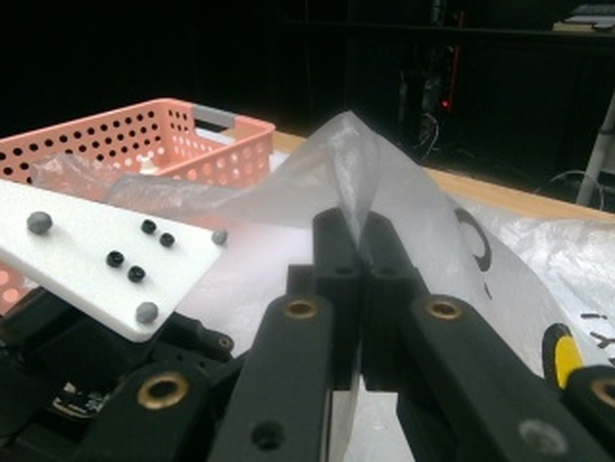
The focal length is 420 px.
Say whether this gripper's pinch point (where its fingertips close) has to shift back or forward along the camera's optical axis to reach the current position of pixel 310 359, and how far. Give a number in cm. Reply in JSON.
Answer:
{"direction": "back", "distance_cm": 5.2}

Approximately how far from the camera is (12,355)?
126mm

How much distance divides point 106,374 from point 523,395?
139mm

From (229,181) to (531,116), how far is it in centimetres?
156.4

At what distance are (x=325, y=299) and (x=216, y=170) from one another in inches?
12.28

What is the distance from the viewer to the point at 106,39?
3.215ft

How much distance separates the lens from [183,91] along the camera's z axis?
120.7 centimetres

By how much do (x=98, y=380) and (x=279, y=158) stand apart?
17.61 inches

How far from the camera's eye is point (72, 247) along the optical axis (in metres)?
0.12

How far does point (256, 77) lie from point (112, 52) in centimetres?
52.3

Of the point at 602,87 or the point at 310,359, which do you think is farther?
the point at 602,87

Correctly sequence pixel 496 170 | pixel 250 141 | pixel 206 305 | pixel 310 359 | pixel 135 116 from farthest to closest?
pixel 496 170 → pixel 135 116 → pixel 250 141 → pixel 206 305 → pixel 310 359

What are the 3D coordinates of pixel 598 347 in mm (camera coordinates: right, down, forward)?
(177, 71, 249)

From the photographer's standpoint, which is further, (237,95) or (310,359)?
(237,95)

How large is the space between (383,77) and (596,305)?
1.45 meters

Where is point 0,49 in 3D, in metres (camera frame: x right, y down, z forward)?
(-0.593, -0.352, 0.812)

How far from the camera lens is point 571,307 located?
0.28 m

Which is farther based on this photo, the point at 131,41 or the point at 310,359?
the point at 131,41

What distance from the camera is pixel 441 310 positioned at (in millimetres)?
72

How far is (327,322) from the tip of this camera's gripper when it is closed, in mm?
45

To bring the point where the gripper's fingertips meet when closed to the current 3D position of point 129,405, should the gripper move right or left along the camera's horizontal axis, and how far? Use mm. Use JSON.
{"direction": "left", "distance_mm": 34}

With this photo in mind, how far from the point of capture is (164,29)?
1.11 m

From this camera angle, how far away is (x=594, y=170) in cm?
140.5

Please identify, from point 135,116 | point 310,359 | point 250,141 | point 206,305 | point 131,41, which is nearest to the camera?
point 310,359

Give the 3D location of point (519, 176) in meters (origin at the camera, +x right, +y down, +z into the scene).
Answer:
(0.873, -0.225, 1.696)

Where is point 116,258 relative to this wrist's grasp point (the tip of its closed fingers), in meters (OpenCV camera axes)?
(-0.070, 0.002, 0.017)

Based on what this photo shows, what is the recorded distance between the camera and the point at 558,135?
4.977ft
